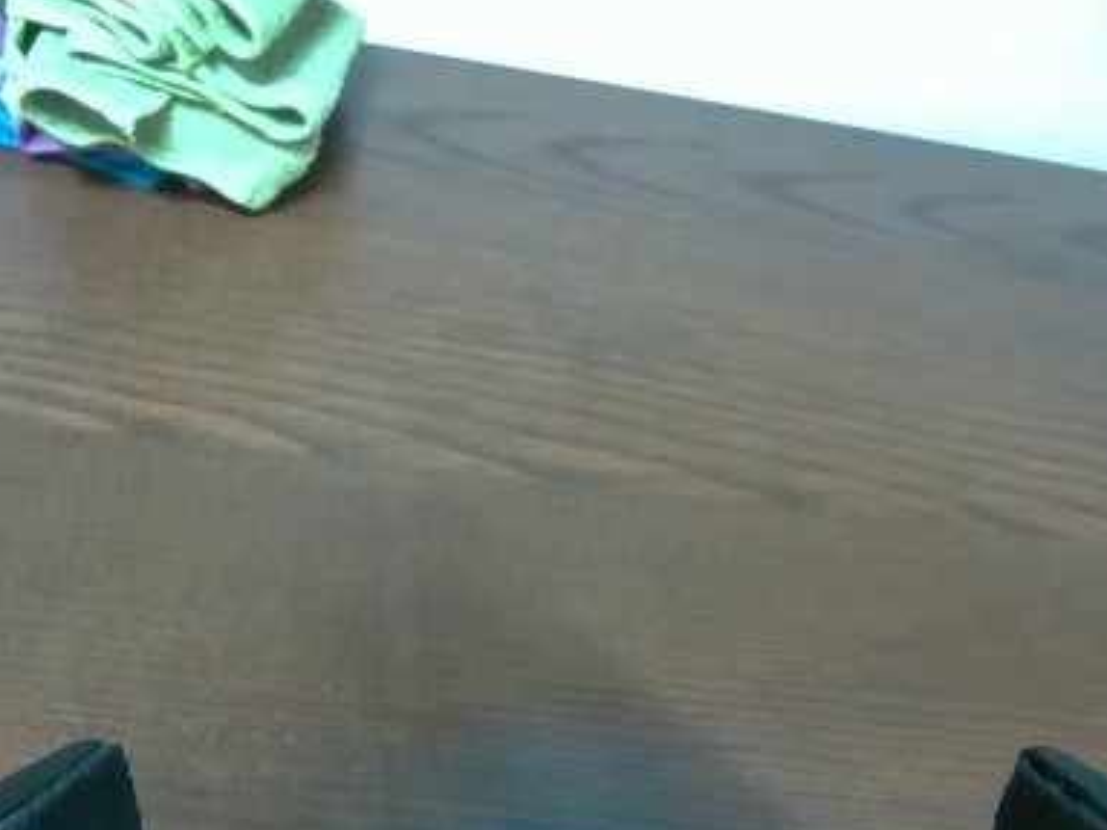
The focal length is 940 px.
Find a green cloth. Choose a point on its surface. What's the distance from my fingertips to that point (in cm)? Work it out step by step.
Where the fingertips would meet: at (549, 793), depth ≈ 9.5 cm
Green cloth: at (183, 41), depth ≈ 36.3 cm
Forward = object depth − fingertip depth = 36.3 − 9.5 = 26.8 cm
Right of the fingertips ≈ -14.5 cm
Down from the fingertips ≈ -19.7 cm
Distance = √(forward² + right² + down²) = √(26.8² + (-14.5)² + (-19.7)²) = 36.3 cm
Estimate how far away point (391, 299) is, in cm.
38.2
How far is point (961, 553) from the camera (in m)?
0.335
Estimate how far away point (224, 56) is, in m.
0.378
